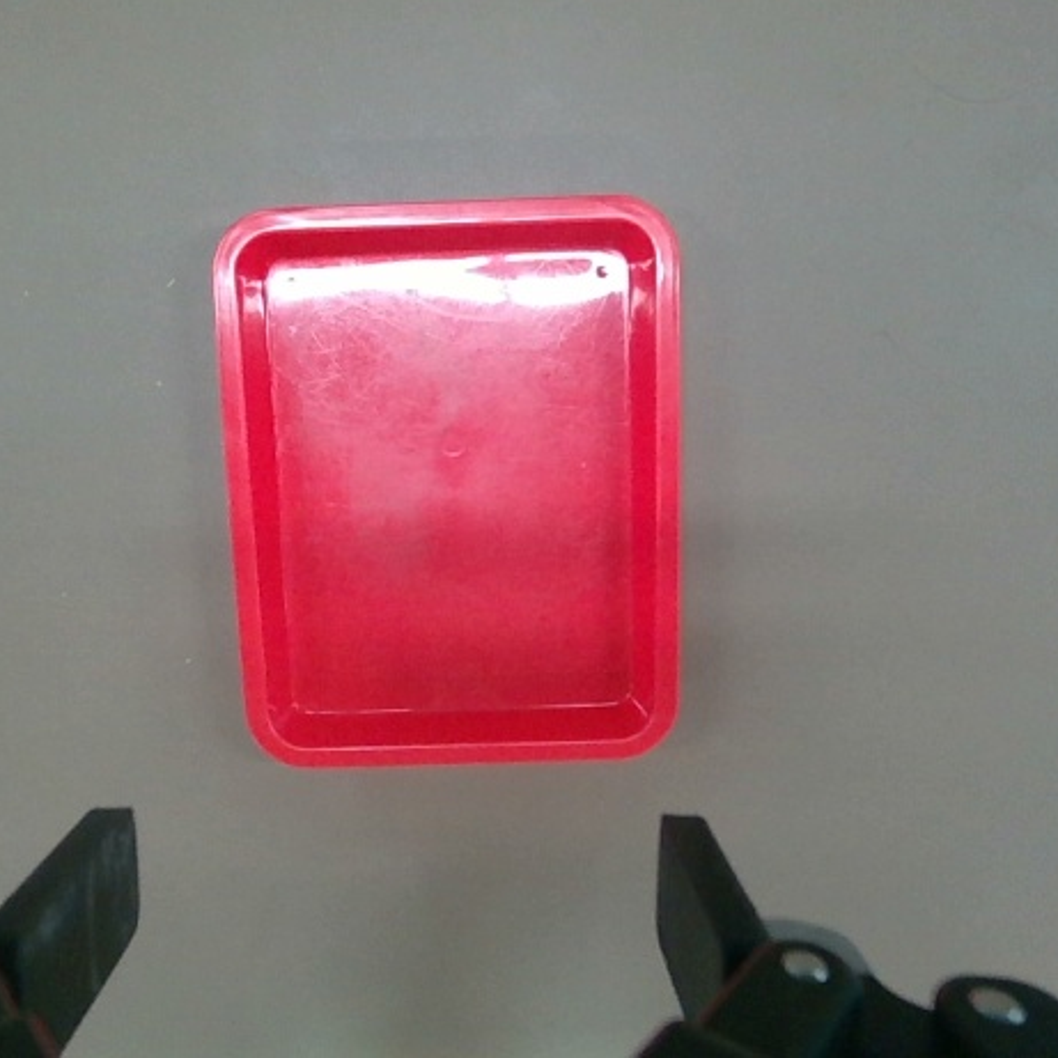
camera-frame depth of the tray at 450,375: 537 mm
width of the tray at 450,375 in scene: 262 mm
